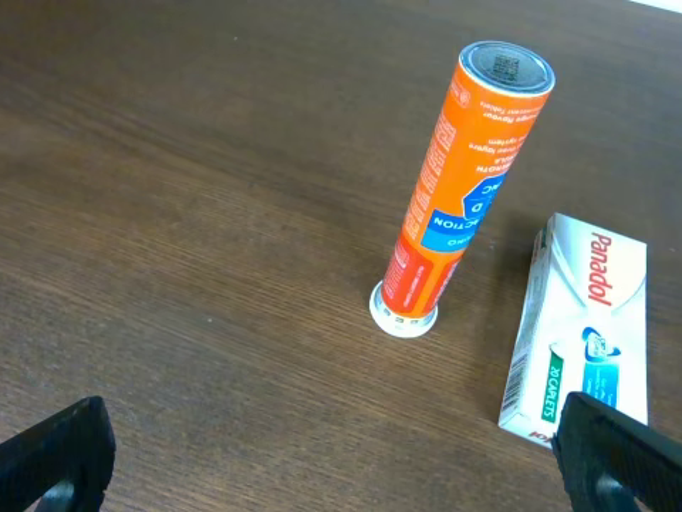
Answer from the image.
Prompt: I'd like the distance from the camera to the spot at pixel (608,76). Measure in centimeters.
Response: about 40.1 cm

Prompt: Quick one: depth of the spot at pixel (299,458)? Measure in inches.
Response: about 7.6 in

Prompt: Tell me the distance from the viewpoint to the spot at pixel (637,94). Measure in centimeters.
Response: about 38.8 cm

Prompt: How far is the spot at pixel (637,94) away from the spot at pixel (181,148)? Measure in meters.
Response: about 0.372 m

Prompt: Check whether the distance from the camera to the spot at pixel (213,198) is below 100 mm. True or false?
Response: false

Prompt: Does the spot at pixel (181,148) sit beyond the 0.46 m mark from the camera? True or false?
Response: false

